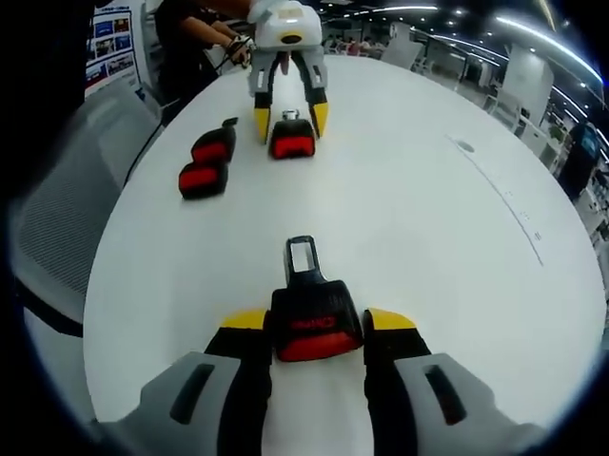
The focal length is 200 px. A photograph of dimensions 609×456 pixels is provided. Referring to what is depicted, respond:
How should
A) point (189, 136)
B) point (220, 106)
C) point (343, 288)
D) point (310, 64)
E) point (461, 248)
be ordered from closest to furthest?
point (343, 288), point (461, 248), point (310, 64), point (189, 136), point (220, 106)

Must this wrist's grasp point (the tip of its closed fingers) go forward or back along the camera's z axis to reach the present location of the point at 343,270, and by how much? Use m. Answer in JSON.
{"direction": "forward", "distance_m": 0.025}

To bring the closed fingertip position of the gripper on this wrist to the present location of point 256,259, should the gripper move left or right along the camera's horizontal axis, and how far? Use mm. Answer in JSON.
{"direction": "left", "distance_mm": 47}

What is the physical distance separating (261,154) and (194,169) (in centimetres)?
9.5

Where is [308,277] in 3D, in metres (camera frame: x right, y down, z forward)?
(-0.001, 0.037, 0.135)

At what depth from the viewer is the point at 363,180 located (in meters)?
0.216

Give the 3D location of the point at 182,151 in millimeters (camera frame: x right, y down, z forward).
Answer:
(-210, -120, 266)

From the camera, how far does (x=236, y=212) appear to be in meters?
0.185

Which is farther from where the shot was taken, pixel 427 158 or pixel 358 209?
pixel 427 158

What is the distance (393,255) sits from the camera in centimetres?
15.9

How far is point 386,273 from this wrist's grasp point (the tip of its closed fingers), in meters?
0.066

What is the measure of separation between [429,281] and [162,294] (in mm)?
226

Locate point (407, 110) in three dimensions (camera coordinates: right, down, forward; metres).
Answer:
(0.225, -0.264, 0.371)

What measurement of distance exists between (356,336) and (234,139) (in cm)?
26.1

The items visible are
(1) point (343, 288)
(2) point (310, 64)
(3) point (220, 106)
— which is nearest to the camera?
(1) point (343, 288)

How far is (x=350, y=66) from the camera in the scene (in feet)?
2.403

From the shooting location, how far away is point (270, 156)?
24.2 centimetres

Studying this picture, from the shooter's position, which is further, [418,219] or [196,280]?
[418,219]

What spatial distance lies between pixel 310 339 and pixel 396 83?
79.3cm

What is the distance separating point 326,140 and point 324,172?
0.078 m

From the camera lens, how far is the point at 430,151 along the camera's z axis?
0.269 m

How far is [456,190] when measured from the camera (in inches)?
8.50

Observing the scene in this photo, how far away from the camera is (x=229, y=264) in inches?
5.94

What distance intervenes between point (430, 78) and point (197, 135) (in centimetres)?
511.4

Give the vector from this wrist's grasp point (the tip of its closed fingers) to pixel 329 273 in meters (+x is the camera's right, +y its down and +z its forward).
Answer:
(0.011, -0.025, 0.024)

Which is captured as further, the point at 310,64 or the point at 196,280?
the point at 310,64

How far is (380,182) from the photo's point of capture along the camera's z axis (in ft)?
0.701
